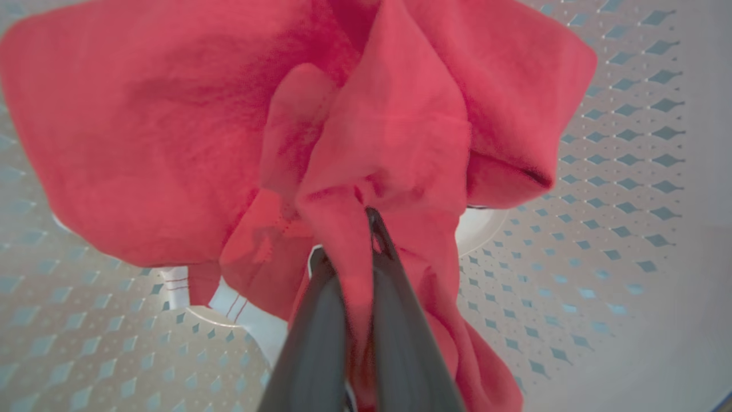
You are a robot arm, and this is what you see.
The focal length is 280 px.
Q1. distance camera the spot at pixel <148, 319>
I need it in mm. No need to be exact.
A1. 140 mm

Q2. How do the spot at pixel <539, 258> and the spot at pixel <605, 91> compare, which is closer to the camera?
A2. the spot at pixel <605, 91>

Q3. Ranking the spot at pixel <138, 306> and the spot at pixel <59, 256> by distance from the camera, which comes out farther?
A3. the spot at pixel <138, 306>

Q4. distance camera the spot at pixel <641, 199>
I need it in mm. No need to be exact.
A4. 132 mm

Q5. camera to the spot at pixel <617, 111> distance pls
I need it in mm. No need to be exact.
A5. 133 mm

